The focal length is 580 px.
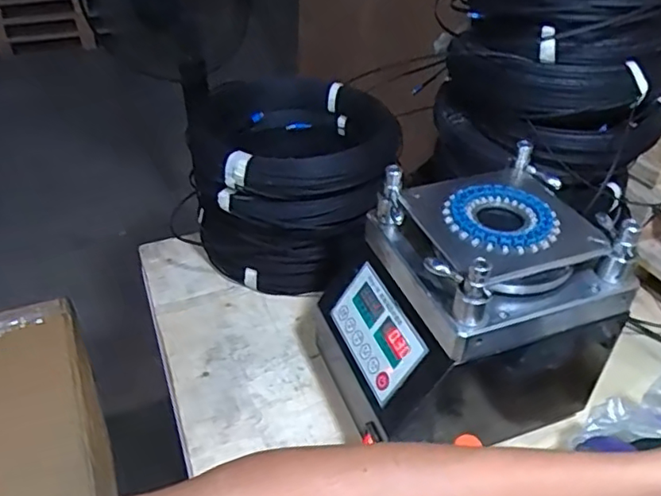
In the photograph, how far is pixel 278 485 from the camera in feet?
0.93

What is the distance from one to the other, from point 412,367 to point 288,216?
1.012 feet

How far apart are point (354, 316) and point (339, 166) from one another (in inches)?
8.19

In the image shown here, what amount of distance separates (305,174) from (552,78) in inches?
14.40

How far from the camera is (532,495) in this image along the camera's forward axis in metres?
0.31

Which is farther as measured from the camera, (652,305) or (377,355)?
(652,305)

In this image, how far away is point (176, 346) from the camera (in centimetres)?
83.4

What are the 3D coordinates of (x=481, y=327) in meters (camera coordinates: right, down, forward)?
(0.142, 0.075, 0.550)

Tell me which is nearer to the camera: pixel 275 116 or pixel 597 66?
pixel 597 66

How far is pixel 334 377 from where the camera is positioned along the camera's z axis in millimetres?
800

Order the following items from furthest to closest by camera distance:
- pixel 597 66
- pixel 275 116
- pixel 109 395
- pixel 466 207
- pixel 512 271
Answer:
pixel 109 395
pixel 275 116
pixel 597 66
pixel 466 207
pixel 512 271

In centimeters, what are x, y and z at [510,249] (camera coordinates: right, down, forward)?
(18.0, 0.2, 58.5)

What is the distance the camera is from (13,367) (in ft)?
3.39

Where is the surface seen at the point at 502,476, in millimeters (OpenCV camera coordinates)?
(91, 121, 309)

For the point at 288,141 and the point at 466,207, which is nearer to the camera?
the point at 466,207

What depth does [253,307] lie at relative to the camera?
905mm

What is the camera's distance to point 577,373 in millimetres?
763

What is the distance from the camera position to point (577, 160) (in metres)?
0.85

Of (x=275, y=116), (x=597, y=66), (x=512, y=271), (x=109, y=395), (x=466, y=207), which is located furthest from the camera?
(x=109, y=395)

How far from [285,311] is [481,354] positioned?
40.9 centimetres

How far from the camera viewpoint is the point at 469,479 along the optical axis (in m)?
0.30

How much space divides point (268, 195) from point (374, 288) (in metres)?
0.21

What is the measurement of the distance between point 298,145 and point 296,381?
452 mm
